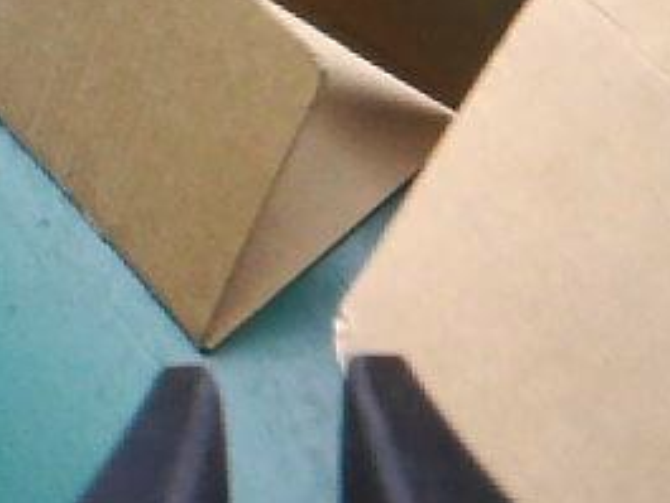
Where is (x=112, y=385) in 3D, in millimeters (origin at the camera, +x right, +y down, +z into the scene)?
(-62, 37, 350)

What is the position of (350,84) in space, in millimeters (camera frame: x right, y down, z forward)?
(5, -51, 381)

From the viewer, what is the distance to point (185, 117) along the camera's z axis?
1.090 feet

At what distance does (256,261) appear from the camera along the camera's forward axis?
1.182 ft

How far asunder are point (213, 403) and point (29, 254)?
0.899 ft

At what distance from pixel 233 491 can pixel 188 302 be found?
0.174 feet

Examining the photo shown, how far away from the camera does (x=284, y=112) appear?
0.308 meters

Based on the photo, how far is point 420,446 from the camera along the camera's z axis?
0.325ft

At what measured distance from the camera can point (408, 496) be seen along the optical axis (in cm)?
9.2

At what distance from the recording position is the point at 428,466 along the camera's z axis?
96mm

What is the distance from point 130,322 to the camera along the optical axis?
35.8 centimetres

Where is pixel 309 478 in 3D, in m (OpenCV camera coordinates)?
(-0.007, 0.059, 0.335)

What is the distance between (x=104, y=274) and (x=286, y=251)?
0.054 metres

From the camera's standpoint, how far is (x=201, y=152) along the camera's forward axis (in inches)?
13.09

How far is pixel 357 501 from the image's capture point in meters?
0.103
